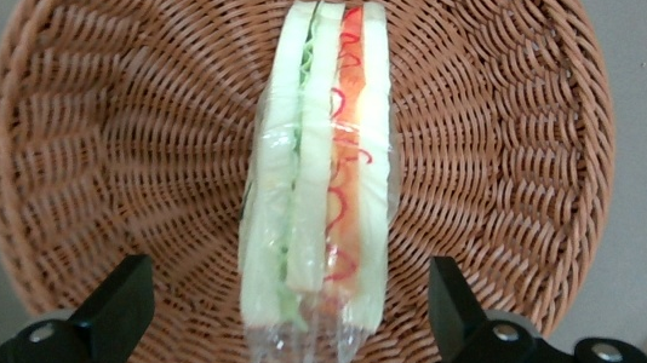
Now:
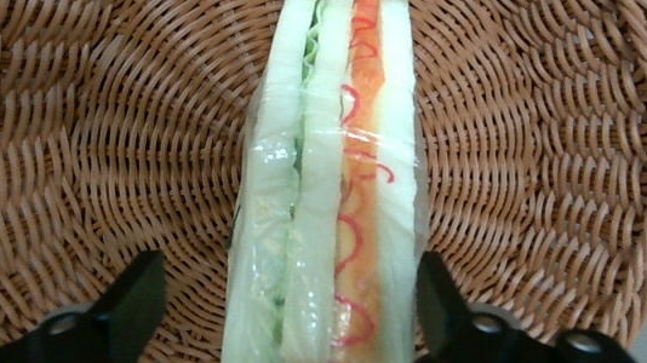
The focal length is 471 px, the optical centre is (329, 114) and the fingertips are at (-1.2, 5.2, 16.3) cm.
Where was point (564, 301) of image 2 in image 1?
[519, 270]
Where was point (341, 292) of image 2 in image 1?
[331, 243]
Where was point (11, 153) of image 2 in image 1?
[56, 145]
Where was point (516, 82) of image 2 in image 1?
[479, 86]
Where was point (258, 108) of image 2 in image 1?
[265, 106]
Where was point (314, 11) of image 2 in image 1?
[309, 28]
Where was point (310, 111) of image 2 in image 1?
[307, 108]
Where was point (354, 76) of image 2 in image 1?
[341, 81]
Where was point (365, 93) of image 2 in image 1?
[350, 94]
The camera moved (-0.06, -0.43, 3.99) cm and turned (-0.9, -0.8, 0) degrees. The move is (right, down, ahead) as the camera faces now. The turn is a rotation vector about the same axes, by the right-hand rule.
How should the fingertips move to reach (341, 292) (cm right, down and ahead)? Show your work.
In image 1: (331, 243)
Lens distortion: small
Without the rotation = (331, 243) rotated by (0.9, 0.8, 0) degrees = (338, 235)
Parallax in y = 235 − 292 = -57 px
Pixels from centre = 235 − 114 = 121 px
Depth = (focal length × move down − pixels from centre × move ahead) / parallax = (471 × (-0.43) − 121 × 3.99) / (-57) = (-202.53 − 482.79) / (-57) = -685.32 / (-57) = 12.0 cm
Right of the camera = (x − centre x) × depth / focal length = (341 − 329) × 12.0 / 471 = 0.3 cm
Down from the camera = (y − centre y) × depth / focal length = (292 − 114) × 12.0 / 471 = 4.5 cm
From the fingertips = (right, down, depth) − fingertips = (0.3, 4.5, 12.0) − (-1.2, 5.2, 16.3) = (1.5, -0.7, -4.3) cm
Between the fingers? maybe
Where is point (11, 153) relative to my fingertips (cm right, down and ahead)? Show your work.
In image 1: (56, 145)
Lens distortion: small
Without the rotation = (56, 145) rotated by (0.9, 0.8, 0) degrees = (65, 137)
Parallax in x = 65 − 11 = 54 px
Pixels from centre = 65 − 329 = -264 px
Depth = (focal length × move right − pixels from centre × move ahead) / parallax = (471 × (-0.06) − (-264) × 3.99) / 54 = (-28.26 − (-1053.36)) / 54 = 1025.1 / 54 = 19.0 cm
Right of the camera = (x − centre x) × depth / focal length = (11 − 329) × 19.0 / 471 = -12.8 cm
Down from the camera = (y − centre y) × depth / focal length = (153 − 114) × 19.0 / 471 = 1.6 cm
From the fingertips = (right, down, depth) − fingertips = (-12.8, 1.6, 19.0) − (-1.2, 5.2, 16.3) = (-11.6, -3.6, 2.7) cm
Between the fingers? no
